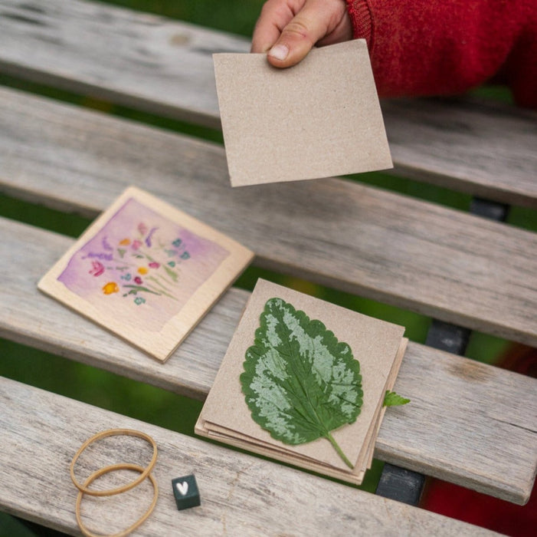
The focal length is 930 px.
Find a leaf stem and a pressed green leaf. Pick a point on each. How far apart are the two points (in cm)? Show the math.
Leaf stem: at (338, 450), depth ≈ 54.3 cm
Pressed green leaf: at (300, 378), depth ≈ 56.5 cm
Difference across the image ≈ 4.5 cm
Depth difference = 56.5 − 54.3 = 2.2 cm
Straight-line distance = √(difference across the image² + depth difference²) = √(4.5² + 2.2²) = 5.0 cm
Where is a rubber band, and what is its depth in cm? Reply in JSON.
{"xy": [119, 488], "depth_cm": 54.0}
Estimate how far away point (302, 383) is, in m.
0.564
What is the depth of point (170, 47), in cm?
74.3
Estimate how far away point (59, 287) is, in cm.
61.2
